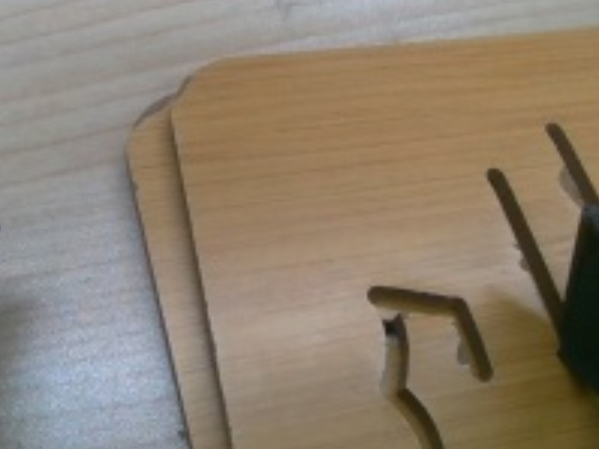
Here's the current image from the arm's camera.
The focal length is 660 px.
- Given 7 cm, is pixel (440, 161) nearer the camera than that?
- no
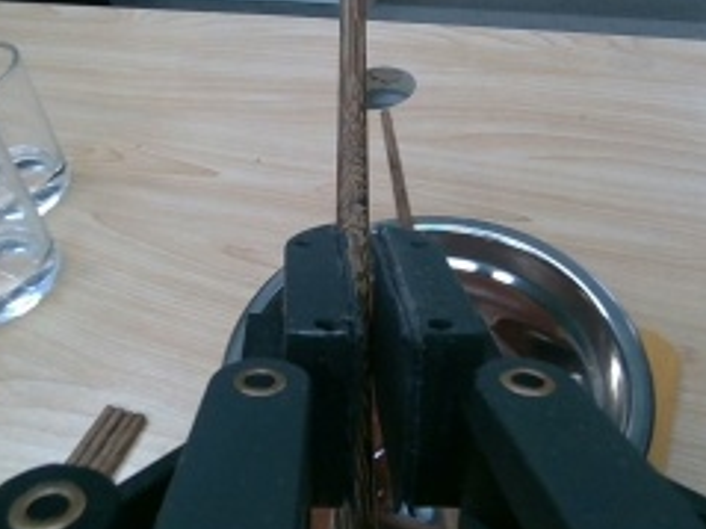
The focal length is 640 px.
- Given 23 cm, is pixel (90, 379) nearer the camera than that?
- no
